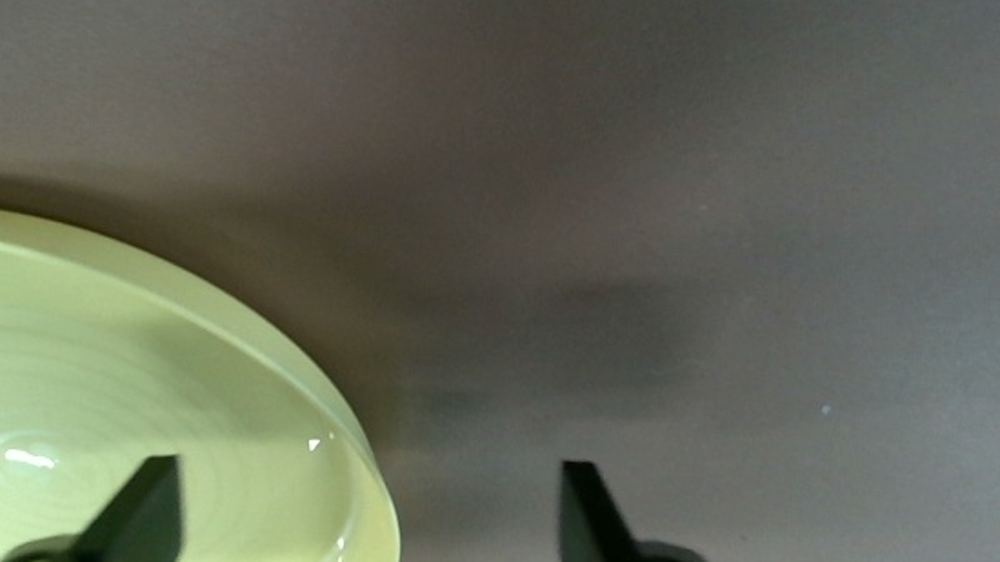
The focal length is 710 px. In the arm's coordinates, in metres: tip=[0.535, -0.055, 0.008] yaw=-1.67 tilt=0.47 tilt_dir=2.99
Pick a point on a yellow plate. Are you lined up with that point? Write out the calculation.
Yellow plate: at (57, 406)
Going straight down, the gripper lands at: (377, 461)
Offset right in the picture ≈ -0.076 m
Offset up in the picture ≈ 0.015 m
Picture right, in the arm's axes = (cos(yaw), sin(yaw)) = (cos(-1.67), sin(-1.67)) = (-0.099, -0.995)
Picture up, in the arm's axes = (-sin(yaw), cos(yaw)) = (0.995, -0.099)
Move = offset right × picture right + offset up × picture up = -0.076 × (-0.099, -0.995) + 0.015 × (0.995, -0.099) = (0.022, 0.074) m
Goal = tip + move = (0.535, -0.055) + (0.022, 0.074) = (0.557, 0.019) m
Distance to move = √(0.022² + 0.074²) = 0.077 m
Lined up (within 0.02 m)? 0.077 ≥ 0.02, so no
